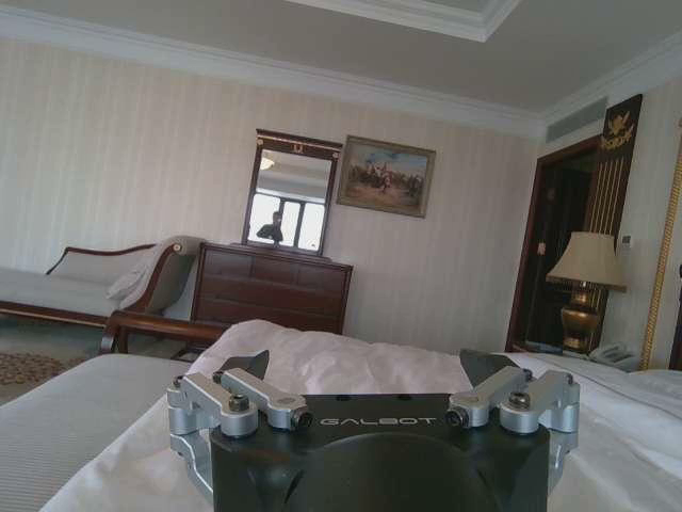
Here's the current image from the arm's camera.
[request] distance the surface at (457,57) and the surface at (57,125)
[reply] Somewhere around 326 centimetres.
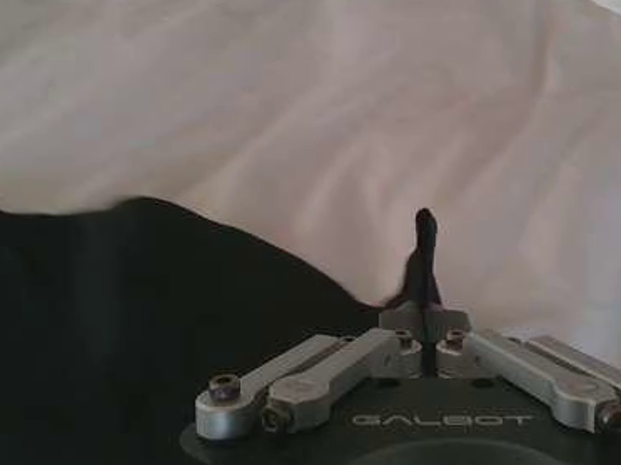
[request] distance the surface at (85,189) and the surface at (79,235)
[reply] Somewhere around 7 centimetres.
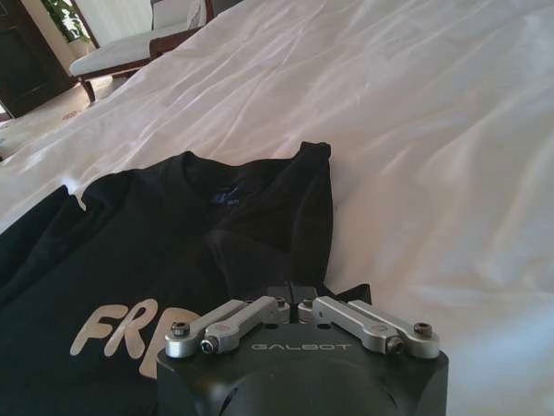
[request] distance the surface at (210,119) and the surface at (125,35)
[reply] Somewhere around 403 centimetres.
